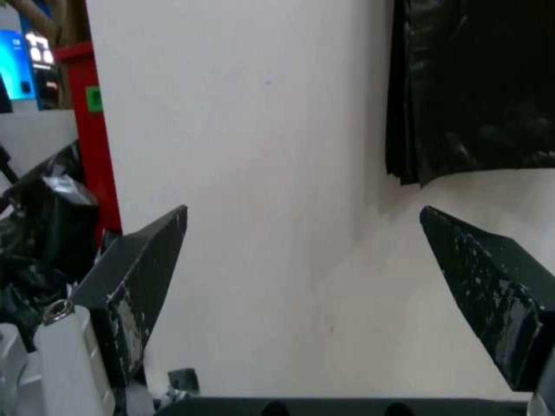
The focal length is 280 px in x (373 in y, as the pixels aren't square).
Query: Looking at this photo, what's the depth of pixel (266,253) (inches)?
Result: Its depth is about 19.3 inches.
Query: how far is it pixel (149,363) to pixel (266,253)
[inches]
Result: Looks like 11.7 inches.
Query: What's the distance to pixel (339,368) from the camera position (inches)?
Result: Somewhere near 20.7 inches.
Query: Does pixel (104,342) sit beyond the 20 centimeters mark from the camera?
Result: Nope.
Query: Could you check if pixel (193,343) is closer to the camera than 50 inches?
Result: Yep.
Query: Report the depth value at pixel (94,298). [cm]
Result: That's 7.5 centimeters.
